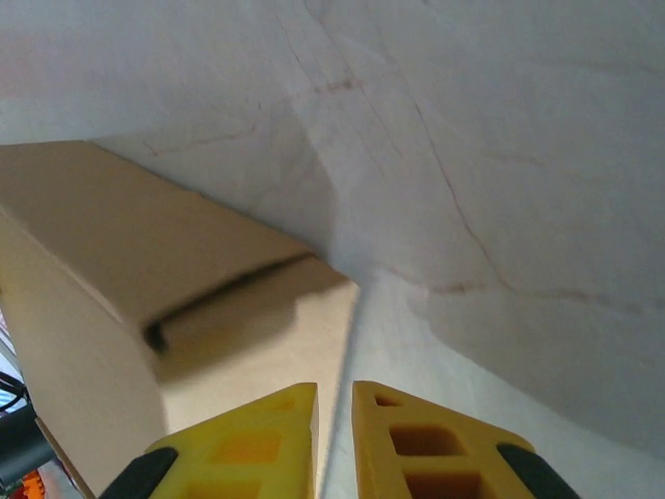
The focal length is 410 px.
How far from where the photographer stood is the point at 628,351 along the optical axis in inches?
2.98

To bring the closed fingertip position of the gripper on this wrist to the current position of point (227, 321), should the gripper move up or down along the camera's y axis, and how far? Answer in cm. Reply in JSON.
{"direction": "up", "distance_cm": 2.0}

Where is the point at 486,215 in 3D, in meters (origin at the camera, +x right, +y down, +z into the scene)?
(0.033, -0.007, 0.085)

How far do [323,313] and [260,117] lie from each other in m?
0.06

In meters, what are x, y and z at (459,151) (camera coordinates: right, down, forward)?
(0.027, -0.021, 0.084)

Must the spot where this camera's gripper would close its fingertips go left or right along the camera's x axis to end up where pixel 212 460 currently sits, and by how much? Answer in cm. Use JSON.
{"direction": "left", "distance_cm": 1.9}

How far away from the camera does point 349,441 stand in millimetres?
138

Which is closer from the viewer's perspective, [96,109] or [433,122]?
[433,122]

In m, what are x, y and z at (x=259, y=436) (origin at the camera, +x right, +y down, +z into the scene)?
(-0.012, 0.032, 0.071)

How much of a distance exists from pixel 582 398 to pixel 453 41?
3.02 inches

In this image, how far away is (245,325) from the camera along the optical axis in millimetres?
90

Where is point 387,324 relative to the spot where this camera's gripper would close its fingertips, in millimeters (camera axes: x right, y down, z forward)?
(15, -15, 18)

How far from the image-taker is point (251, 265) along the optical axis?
102 mm

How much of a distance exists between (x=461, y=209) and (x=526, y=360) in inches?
1.42

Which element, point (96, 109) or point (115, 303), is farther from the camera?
point (96, 109)

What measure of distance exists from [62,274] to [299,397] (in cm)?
6.9

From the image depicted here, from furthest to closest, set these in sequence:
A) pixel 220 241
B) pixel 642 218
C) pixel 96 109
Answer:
pixel 96 109
pixel 220 241
pixel 642 218

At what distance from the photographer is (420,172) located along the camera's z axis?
0.09 meters

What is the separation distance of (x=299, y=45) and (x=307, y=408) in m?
0.08

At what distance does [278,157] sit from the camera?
0.384 feet

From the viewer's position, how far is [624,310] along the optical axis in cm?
7.4

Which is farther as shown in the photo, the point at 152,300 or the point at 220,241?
the point at 220,241

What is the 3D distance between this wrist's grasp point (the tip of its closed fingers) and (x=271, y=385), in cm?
2.0

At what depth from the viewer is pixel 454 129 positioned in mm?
83

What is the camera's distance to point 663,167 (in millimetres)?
65

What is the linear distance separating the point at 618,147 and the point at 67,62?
8.36 inches

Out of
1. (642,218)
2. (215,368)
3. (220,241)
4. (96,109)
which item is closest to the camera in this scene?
(642,218)
